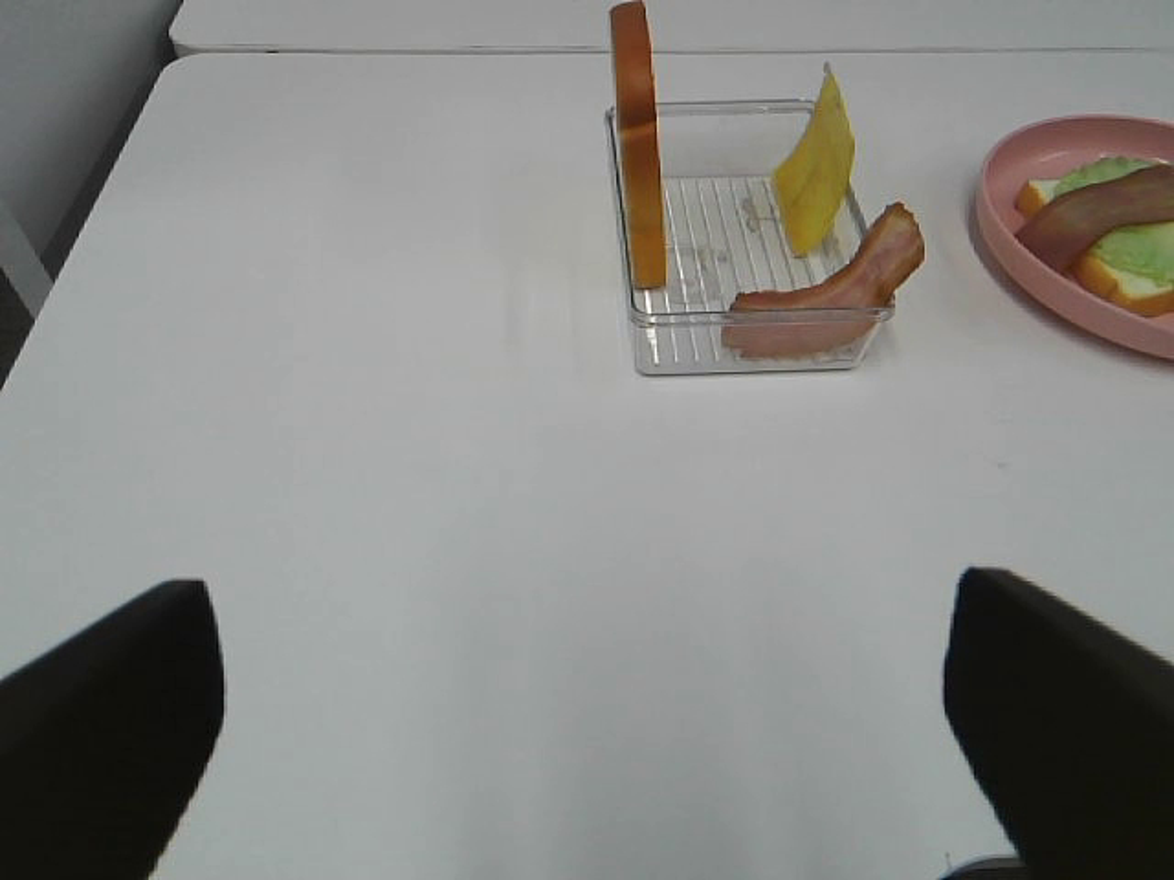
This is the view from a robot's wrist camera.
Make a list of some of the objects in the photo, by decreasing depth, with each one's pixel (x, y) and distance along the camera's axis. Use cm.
- pink plate: [1053, 147]; 59.4 cm
- yellow leaf-shaped object: [811, 184]; 54.6 cm

